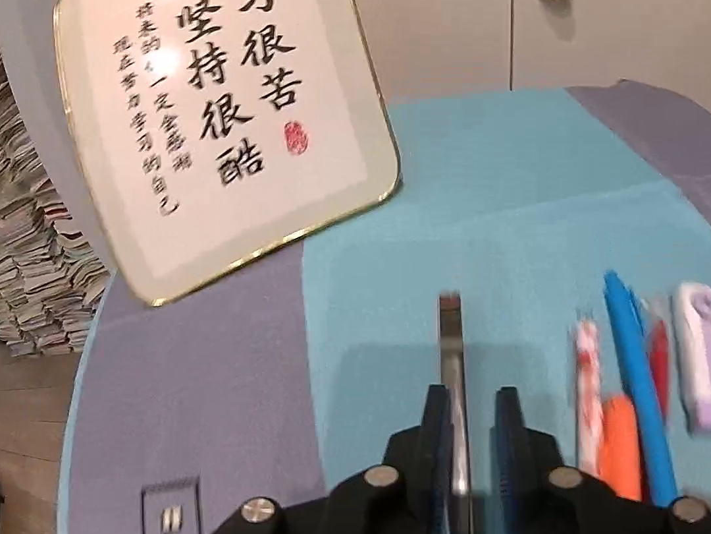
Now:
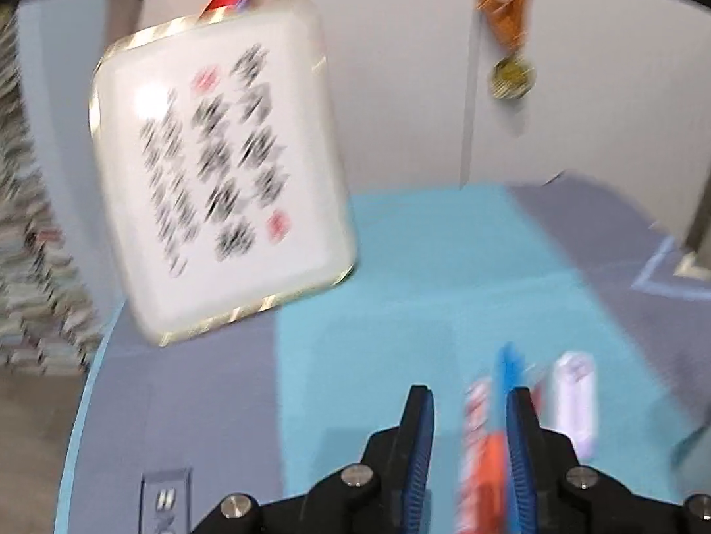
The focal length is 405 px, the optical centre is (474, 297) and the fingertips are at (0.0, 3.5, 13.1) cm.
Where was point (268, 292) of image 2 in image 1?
[291, 221]
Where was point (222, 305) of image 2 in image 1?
[232, 243]
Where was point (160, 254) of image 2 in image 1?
[147, 190]
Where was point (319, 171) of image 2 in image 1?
[343, 70]
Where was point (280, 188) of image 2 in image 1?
[292, 96]
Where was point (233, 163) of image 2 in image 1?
[229, 72]
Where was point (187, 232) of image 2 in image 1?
[179, 159]
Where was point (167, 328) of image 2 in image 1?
[164, 280]
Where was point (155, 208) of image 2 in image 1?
[135, 136]
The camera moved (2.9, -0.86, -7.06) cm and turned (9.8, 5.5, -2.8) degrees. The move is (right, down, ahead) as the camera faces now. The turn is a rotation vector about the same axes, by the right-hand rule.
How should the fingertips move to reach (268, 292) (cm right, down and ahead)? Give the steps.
Match in image 1: (291, 221)
Lens distortion: too large to triangulate
Estimated depth ≈ 28.3 cm
Right of the camera ≈ -15.9 cm
Down from the camera ≈ -0.4 cm
From the fingertips = (right, down, depth) - fingertips = (-15.9, -0.4, 28.3) - (0.0, 3.5, 13.1) = (-15.9, -3.9, 15.2) cm
Would closing now pinch that exact spot? no
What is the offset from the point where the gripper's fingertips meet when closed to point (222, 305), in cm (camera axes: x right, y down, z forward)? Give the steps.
Match in image 1: (232, 243)
Lens distortion: too large to triangulate
Estimated depth ≈ 26.4 cm
Right of the camera ≈ -19.1 cm
Down from the camera ≈ 0.6 cm
From the fingertips = (right, down, depth) - fingertips = (-19.1, 0.6, 26.4) - (0.0, 3.5, 13.1) = (-19.1, -2.9, 13.3) cm
Would closing now pinch that exact spot? no
